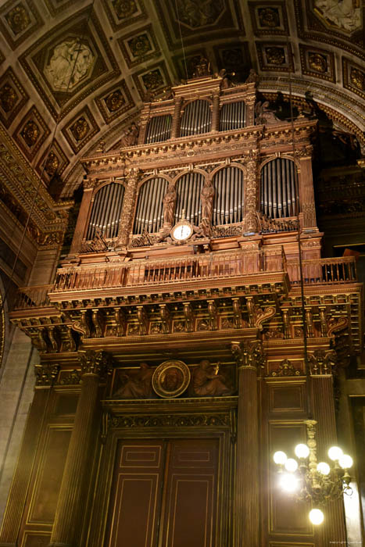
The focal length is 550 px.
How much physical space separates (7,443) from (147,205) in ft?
22.0

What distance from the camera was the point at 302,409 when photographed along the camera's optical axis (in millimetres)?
10625

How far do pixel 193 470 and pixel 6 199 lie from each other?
28.6ft

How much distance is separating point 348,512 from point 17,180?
1158 cm

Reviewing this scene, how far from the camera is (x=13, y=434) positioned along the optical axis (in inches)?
514

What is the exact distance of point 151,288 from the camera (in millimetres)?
11188

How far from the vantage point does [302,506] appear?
31.8 feet

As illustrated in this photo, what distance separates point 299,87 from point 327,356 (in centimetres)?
962

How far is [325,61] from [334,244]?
237 inches

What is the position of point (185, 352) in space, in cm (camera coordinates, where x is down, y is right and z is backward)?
(169, 7, -1162)

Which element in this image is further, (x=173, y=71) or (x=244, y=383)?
(x=173, y=71)

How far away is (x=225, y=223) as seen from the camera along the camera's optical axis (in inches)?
509

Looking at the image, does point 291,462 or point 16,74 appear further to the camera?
point 16,74

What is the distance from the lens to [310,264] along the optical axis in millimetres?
11328

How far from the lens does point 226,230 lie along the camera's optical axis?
41.8 feet

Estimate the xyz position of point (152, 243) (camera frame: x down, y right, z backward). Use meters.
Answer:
(-0.72, -0.71, -13.14)

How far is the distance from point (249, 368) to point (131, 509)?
3579 millimetres

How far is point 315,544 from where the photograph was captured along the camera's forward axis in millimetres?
9250

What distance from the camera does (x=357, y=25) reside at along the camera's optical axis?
14648mm

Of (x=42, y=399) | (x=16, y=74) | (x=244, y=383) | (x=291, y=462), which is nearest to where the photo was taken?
(x=291, y=462)

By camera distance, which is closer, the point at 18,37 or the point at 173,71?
the point at 18,37

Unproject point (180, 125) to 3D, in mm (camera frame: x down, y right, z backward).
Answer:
(-4176, -44, -15406)

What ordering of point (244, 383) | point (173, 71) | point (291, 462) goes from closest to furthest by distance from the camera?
point (291, 462) < point (244, 383) < point (173, 71)
